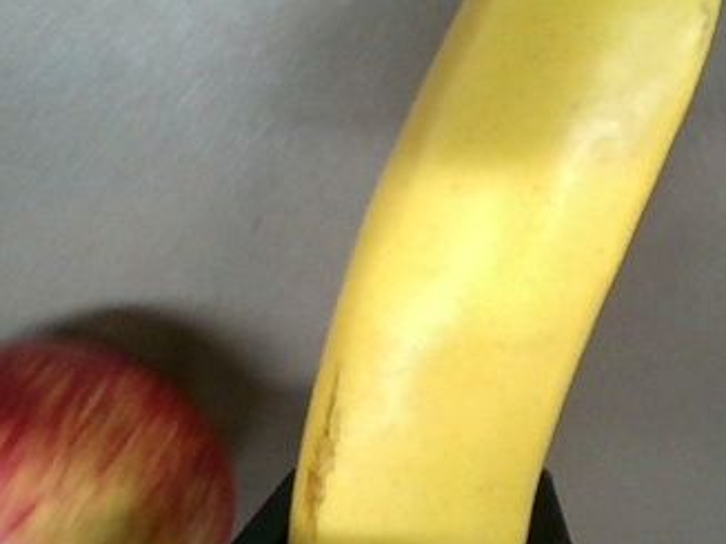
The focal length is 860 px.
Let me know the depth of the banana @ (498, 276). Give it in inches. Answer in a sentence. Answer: Its depth is about 4.3 inches.
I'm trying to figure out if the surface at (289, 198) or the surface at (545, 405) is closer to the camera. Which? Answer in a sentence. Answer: It looks like the surface at (545, 405) is nearer.
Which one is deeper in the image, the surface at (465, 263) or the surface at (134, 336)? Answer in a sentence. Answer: The surface at (134, 336) lies farther out.
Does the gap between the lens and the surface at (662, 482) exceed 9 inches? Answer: No
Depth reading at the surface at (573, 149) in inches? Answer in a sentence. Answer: It's about 4.1 inches away.
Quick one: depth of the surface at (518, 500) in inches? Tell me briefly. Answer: Roughly 4.7 inches from the viewpoint.
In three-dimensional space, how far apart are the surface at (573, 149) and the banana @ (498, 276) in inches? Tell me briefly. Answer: Best guess: 0.7 inches.
